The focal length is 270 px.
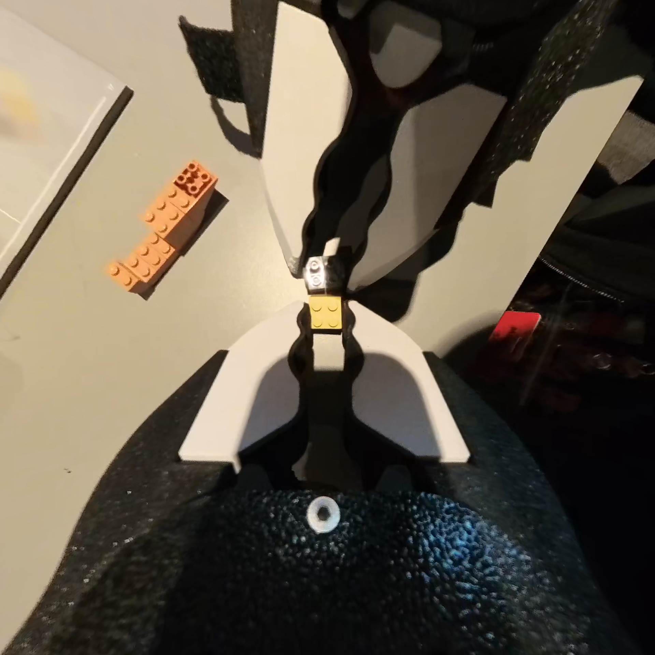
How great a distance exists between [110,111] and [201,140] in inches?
1.96

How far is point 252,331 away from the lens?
10.3 centimetres

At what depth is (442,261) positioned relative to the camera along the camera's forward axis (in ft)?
0.50

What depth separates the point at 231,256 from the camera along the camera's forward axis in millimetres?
153

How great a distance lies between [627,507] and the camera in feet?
0.38

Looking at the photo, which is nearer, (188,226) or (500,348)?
(188,226)

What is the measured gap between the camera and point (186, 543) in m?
0.04

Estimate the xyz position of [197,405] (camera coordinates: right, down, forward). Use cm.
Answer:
(-3.5, 2.1, 7.4)

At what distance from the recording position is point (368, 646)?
0.04 m

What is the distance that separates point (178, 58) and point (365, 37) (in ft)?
0.44

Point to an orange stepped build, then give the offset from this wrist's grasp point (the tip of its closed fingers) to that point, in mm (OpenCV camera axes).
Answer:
(161, 230), offset (-79, -36, -11)

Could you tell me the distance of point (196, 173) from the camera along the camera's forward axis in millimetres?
137

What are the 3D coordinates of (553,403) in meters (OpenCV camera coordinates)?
(0.127, 0.043, 0.155)

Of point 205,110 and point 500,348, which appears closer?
point 205,110

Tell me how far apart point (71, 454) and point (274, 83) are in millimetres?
202

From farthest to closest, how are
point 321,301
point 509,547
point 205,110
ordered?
point 205,110 → point 321,301 → point 509,547

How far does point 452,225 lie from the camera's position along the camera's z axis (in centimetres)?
15.3

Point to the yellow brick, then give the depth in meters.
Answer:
(325, 314), 0.135 meters

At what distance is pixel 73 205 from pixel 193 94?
9.1 centimetres
